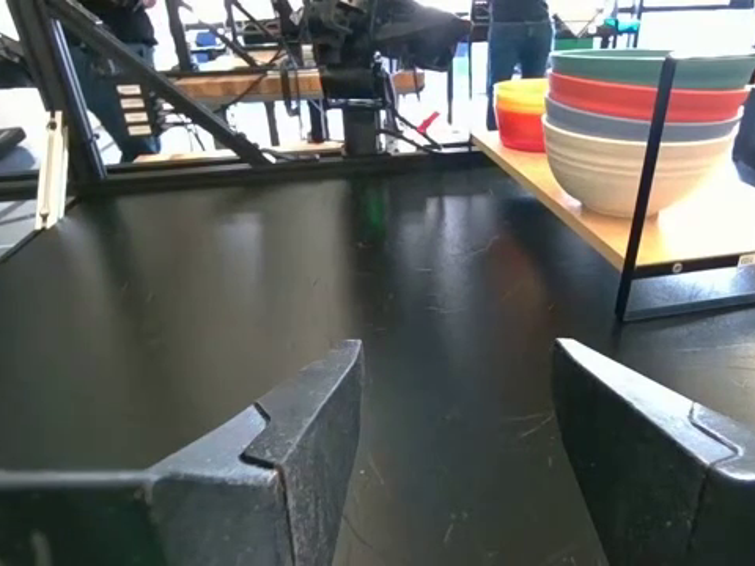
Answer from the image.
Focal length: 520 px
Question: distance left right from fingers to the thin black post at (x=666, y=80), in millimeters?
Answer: 137 mm right

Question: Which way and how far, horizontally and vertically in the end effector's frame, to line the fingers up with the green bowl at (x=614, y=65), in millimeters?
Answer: 124 mm right and 74 mm up

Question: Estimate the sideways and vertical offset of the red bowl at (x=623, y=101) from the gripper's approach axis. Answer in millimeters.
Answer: 133 mm right and 50 mm up

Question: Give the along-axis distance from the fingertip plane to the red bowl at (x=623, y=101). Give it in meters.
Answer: 0.287 m

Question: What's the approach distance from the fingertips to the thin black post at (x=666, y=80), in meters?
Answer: 0.234 m

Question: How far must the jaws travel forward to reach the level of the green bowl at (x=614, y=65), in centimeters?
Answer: 28.8 cm

